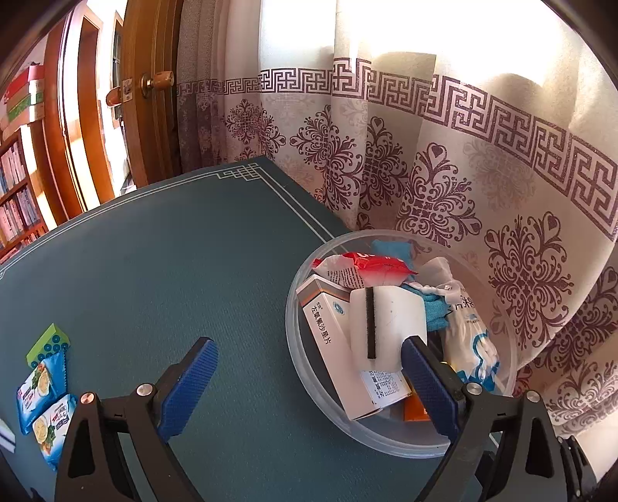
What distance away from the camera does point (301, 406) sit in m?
0.155

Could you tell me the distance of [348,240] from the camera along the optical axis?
23.9 centimetres

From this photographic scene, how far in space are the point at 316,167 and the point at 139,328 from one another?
0.402m

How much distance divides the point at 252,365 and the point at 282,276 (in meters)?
0.098

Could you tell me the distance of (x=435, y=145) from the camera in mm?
176

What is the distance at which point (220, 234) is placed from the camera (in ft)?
0.911

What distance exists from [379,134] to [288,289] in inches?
9.61

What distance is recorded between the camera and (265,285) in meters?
0.231

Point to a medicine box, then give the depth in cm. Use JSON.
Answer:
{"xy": [328, 332], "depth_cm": 14.4}

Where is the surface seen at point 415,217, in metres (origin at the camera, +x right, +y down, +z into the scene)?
(0.115, -0.060, 0.240)

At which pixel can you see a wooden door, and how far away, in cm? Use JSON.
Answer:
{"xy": [155, 96], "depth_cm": 40.3}

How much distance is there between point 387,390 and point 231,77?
763 mm

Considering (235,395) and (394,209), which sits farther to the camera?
(394,209)

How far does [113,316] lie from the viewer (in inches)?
7.05

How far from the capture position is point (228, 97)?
525 millimetres

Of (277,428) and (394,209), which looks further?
(394,209)

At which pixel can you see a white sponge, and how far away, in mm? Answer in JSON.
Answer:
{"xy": [390, 316], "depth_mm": 117}

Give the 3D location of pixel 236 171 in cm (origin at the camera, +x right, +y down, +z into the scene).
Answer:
(-14.1, -19.0, 40.5)

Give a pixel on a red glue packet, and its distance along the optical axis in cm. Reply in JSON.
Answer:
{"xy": [367, 264], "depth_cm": 17.4}

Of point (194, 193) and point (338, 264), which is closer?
point (338, 264)

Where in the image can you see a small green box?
(48, 343)

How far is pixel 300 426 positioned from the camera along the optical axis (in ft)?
0.472

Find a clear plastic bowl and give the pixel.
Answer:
[294, 332]
